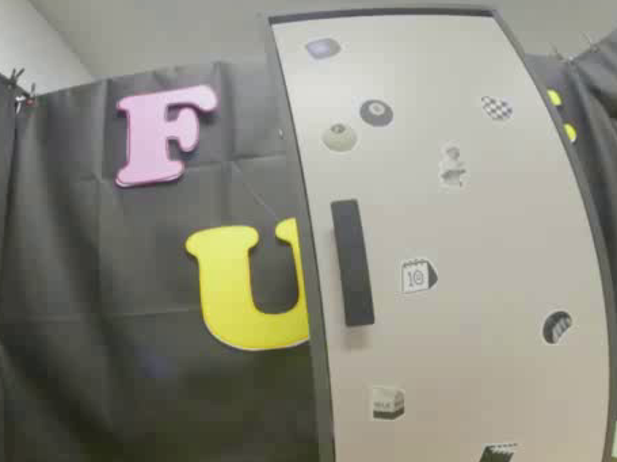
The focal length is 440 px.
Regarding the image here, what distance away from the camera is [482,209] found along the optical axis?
0.576m

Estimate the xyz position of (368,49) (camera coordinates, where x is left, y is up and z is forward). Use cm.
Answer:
(-11.5, 35.0, 67.0)

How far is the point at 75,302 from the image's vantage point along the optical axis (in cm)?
94.6

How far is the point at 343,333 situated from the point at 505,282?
0.239 meters

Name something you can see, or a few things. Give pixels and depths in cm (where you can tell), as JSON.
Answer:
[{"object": "black vertical handle", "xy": [353, 263]}, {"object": "cabinet", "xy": [467, 312], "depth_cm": 53.6}]

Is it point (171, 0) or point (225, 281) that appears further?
point (171, 0)

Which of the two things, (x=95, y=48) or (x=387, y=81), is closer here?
(x=387, y=81)

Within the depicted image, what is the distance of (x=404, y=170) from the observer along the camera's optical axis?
59.3cm

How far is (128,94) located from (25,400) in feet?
3.719

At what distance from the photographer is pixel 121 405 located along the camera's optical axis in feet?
2.855

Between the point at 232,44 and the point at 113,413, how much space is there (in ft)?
9.422

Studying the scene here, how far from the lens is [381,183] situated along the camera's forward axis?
0.585 meters

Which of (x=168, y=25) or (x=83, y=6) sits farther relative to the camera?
(x=168, y=25)

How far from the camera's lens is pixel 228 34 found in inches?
107.90

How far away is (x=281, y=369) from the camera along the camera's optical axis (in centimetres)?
93.0

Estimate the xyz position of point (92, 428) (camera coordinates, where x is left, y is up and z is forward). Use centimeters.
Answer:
(50.9, -55.3, 84.2)

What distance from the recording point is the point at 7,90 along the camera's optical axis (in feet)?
3.812

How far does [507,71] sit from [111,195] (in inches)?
40.37
